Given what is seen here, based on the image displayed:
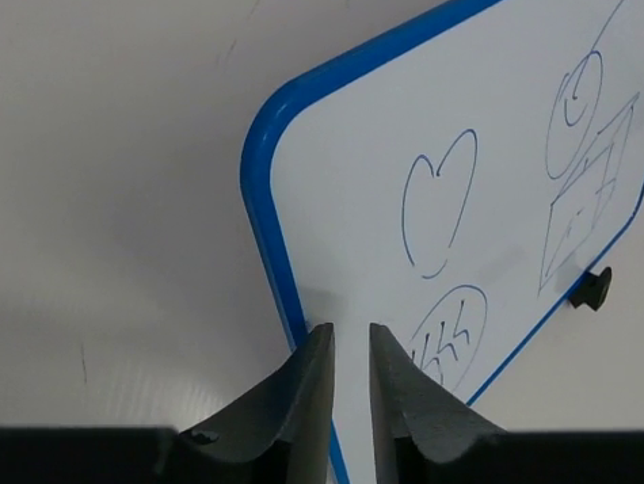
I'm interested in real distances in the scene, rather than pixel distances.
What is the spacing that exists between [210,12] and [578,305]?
0.908 feet

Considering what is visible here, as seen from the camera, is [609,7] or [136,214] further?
[136,214]

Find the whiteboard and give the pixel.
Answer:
(502,186)

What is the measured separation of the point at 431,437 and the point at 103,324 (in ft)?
0.611

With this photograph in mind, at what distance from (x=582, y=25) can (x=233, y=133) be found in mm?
159

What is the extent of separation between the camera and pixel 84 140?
0.784ft

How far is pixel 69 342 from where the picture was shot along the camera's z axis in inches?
8.61

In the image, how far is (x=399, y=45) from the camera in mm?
130

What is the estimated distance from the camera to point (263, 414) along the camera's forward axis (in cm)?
8.5

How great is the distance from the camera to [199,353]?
238mm

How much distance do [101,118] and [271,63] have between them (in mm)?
91

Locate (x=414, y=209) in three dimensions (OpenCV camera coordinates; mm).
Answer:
(28, -10, 161)

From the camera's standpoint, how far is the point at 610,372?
1.134ft

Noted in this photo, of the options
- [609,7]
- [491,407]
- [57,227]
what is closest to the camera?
[609,7]

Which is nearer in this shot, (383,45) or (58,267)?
(383,45)

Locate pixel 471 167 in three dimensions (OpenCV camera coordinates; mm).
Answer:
(49, -24, 175)

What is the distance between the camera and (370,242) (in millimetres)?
152

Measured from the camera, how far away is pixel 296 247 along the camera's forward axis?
0.133 metres
